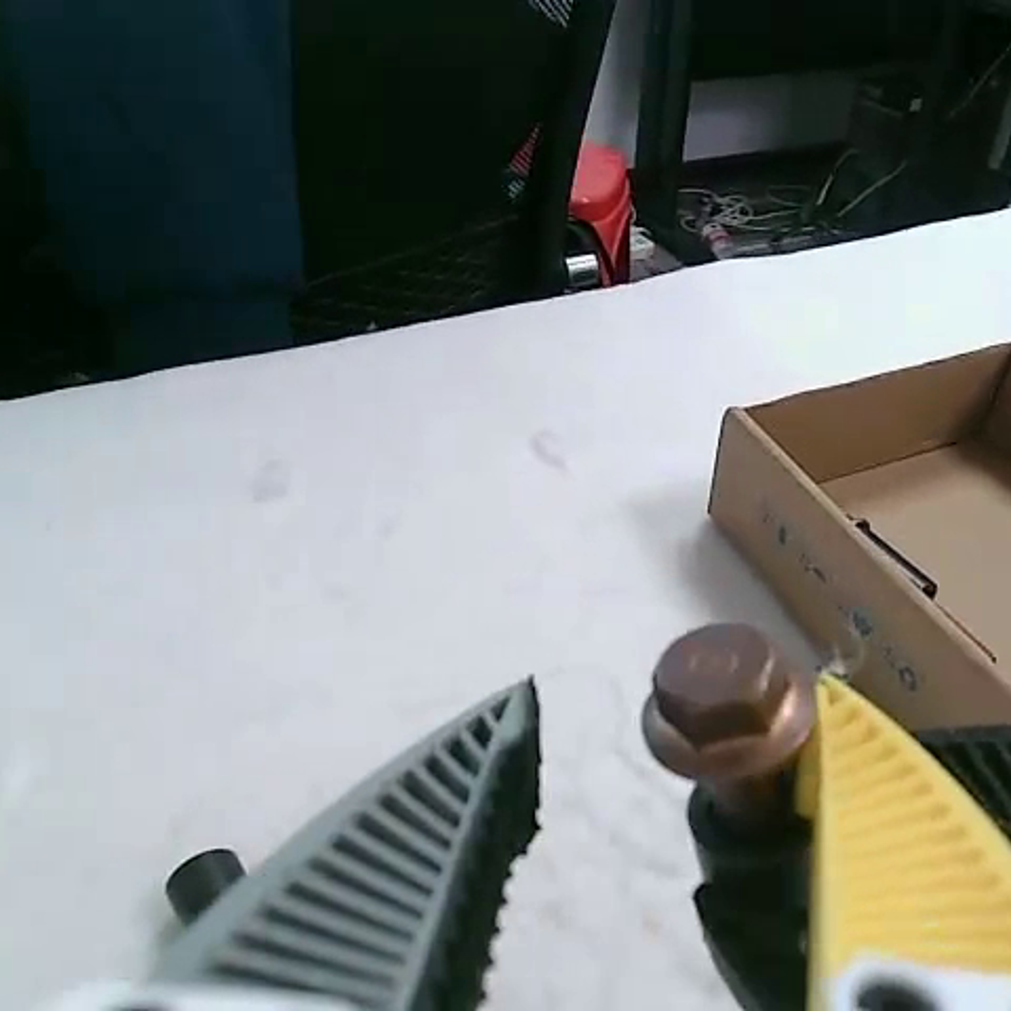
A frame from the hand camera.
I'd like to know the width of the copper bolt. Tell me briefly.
Measured across, the copper bolt comes to 18 millimeters.
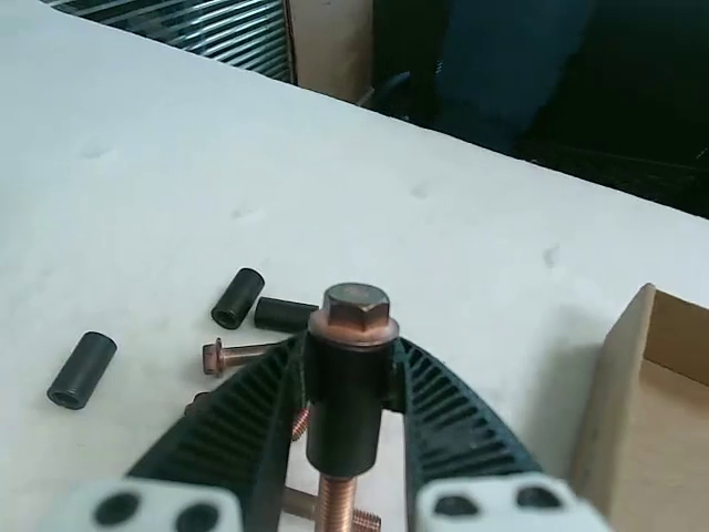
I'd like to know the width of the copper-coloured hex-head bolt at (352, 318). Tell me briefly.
Measured across, the copper-coloured hex-head bolt at (352, 318) comes to 20 millimeters.
